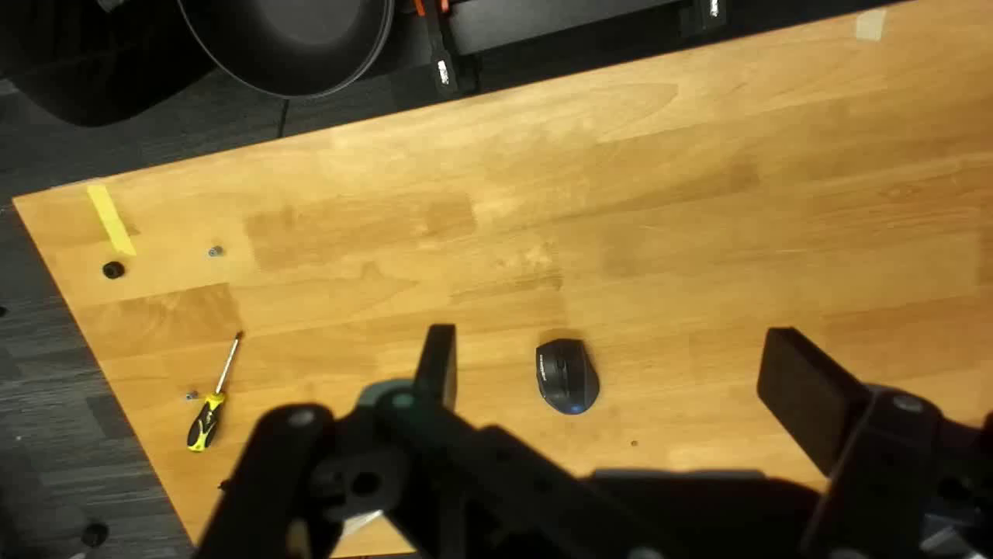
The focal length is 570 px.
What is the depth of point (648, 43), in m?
1.155
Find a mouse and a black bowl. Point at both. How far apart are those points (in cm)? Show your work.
Mouse: pixel (567, 376), depth ≈ 66.0 cm
Black bowl: pixel (310, 47), depth ≈ 68.5 cm
Gap across the image ≈ 49.6 cm
Depth gap = 68.5 - 66.0 = 2.5 cm
Total distance = sqrt(gap across the image^2 + depth gap^2) = sqrt(49.6^2 + 2.5^2) = 49.7 cm
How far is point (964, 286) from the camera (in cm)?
59.7
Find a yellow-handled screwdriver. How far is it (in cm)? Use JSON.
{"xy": [209, 419], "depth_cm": 75.5}
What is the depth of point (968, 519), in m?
0.111
